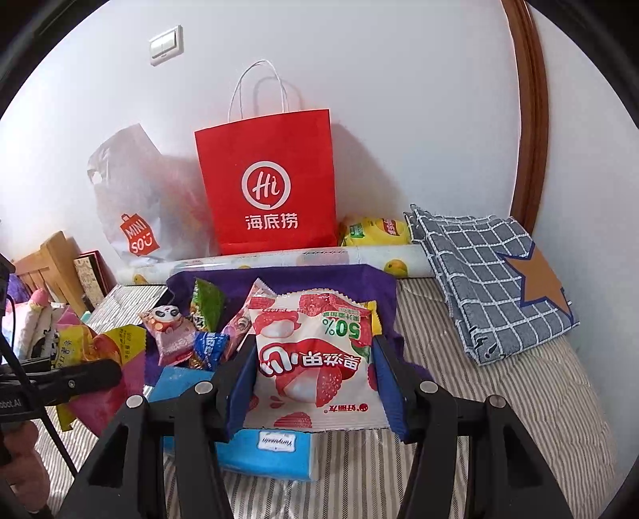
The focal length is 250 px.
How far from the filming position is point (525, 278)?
302 millimetres

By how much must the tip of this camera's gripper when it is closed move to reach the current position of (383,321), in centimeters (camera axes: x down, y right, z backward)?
(1.4, 7.6, -14.2)

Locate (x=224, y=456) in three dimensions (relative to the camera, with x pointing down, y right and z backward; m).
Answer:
(0.128, -0.065, -0.132)

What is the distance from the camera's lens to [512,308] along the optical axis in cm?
26.5

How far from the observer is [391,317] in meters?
0.29

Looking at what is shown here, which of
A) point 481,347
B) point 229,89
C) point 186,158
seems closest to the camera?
point 481,347

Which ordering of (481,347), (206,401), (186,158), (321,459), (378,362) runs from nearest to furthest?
1. (206,401)
2. (378,362)
3. (321,459)
4. (481,347)
5. (186,158)

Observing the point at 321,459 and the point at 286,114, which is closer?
the point at 321,459

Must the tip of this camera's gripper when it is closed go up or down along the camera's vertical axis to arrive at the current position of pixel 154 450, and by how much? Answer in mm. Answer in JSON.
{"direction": "down", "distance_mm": 20}

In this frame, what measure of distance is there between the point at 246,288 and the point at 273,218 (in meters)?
0.13

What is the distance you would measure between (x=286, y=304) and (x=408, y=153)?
17.51 inches

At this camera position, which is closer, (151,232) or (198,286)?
(198,286)

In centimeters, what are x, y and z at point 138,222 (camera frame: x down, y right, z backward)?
(-10.5, -34.1, -37.5)

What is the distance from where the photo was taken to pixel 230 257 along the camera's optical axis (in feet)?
1.32

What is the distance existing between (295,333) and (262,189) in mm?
325

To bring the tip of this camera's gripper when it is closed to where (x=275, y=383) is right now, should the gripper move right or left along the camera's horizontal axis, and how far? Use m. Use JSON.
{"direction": "left", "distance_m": 0.018}

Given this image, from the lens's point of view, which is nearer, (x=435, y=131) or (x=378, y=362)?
(x=378, y=362)

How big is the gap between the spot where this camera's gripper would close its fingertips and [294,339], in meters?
0.03

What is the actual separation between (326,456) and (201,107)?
59.5 centimetres

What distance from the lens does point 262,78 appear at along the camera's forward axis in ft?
1.13

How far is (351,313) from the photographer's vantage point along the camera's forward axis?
119 mm

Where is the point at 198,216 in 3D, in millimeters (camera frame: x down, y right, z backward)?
(-123, -234, -444)

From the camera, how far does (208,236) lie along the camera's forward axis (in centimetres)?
46.2

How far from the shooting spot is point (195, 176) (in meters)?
0.46

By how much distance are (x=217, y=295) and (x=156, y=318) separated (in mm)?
97

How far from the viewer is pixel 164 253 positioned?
414mm

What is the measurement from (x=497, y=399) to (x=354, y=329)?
7.2 cm
